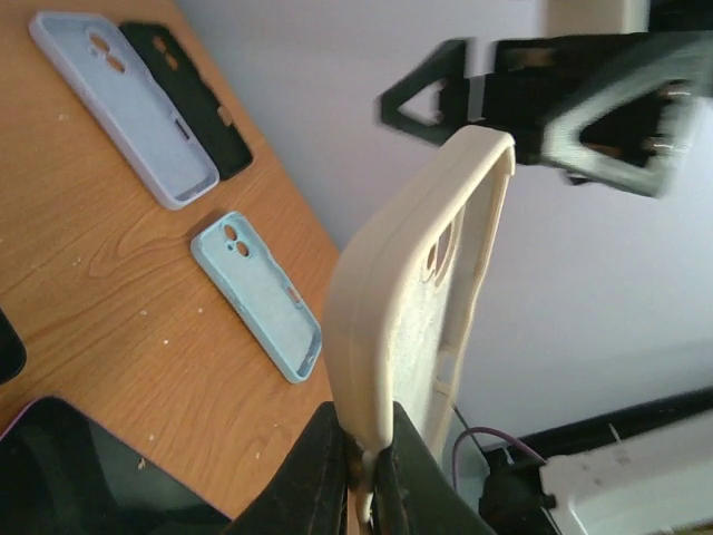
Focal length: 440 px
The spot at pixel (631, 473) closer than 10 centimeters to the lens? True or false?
false
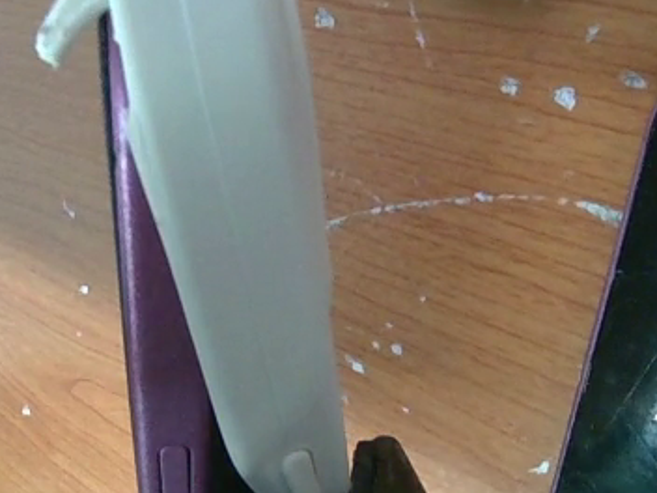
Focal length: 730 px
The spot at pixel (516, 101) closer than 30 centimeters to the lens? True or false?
true
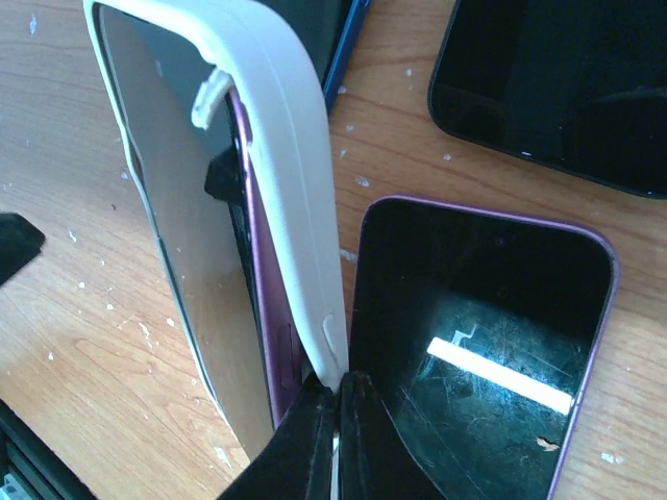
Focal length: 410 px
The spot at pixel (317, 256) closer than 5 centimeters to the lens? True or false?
false
